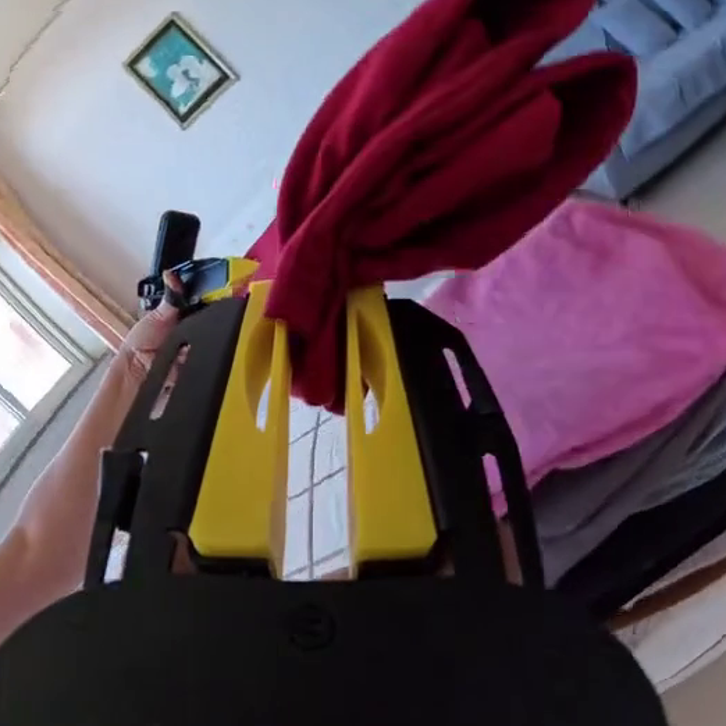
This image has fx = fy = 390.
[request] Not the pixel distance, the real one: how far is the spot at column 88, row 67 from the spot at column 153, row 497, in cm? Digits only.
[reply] 267.7
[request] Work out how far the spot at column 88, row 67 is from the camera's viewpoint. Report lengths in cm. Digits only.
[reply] 146.1
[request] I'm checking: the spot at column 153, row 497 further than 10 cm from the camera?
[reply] no
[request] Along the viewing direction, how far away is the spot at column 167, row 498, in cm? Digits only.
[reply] 6.3
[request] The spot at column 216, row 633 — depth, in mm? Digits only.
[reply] 44
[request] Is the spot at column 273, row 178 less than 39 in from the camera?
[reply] no
